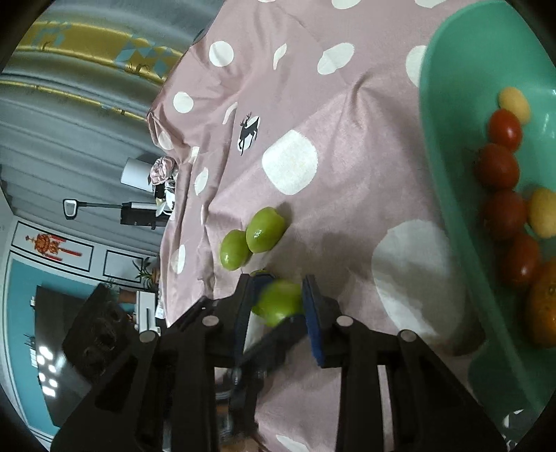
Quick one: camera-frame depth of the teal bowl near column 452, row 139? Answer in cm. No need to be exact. approximately 7 centimetres
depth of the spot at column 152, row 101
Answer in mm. approximately 756 millimetres
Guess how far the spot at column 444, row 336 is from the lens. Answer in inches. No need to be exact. approximately 3 inches
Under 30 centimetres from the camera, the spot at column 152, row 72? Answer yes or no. no
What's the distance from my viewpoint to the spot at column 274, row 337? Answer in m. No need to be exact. approximately 0.10 metres
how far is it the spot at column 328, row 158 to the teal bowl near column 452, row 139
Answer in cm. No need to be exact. approximately 12 centimetres
